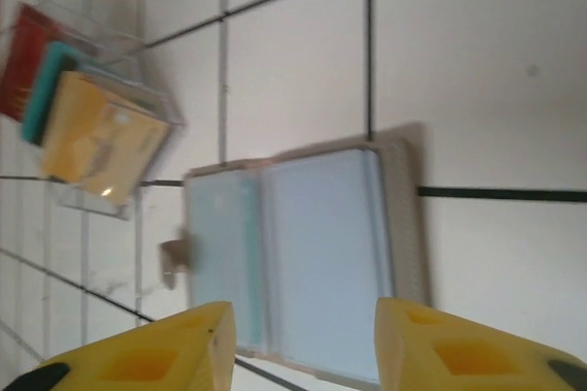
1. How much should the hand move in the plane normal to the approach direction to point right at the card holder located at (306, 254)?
It's 0.1in to the right and 1.8in down in the gripper's frame.
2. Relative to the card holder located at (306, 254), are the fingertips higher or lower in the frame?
The fingertips are lower in the frame.
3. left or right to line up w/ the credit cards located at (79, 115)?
Hmm, left.
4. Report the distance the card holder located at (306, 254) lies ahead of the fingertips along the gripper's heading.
Roughly 3.3in.
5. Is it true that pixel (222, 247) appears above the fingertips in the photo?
Yes.
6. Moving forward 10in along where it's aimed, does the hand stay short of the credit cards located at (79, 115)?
No
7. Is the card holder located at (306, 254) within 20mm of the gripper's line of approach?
No
